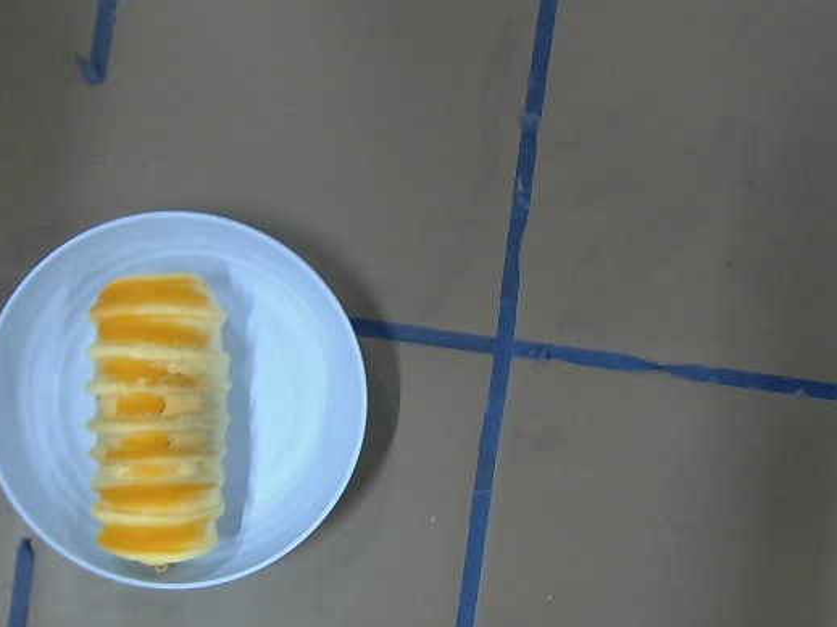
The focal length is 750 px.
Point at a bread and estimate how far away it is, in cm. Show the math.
Pixel: (160, 386)
Opposite edges: (158, 274), (158, 566)
Size in the image = 566 - 274 = 292 px
Real size: about 15.0 cm
Depth = focal length * real size / size in the image = 750 * 15.0 / 292 = 38.5 cm
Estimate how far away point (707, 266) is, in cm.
43.7
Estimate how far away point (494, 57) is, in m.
0.429
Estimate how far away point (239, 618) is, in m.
0.424
